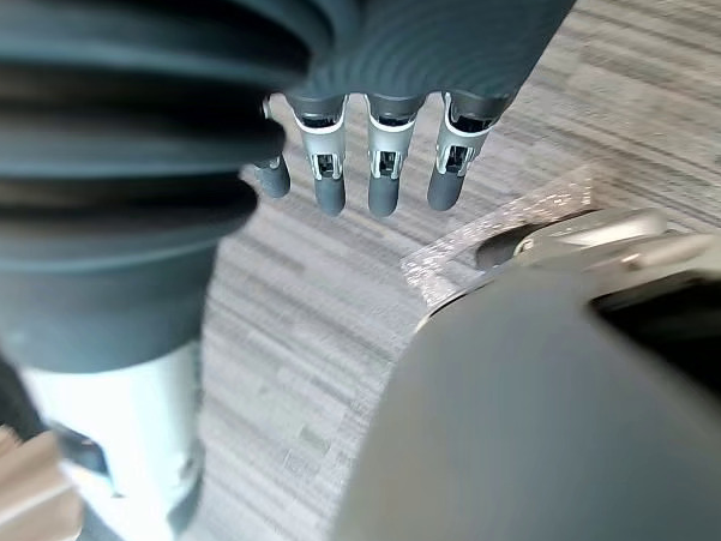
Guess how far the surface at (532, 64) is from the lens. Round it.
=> Around 0.08 m.
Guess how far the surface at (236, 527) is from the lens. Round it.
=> Around 0.78 m.
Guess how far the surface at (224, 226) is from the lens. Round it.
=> Around 0.07 m.
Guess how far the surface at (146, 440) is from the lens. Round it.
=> Around 0.10 m.
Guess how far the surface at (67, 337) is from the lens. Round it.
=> Around 0.07 m.
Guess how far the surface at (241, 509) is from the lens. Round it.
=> Around 0.77 m.
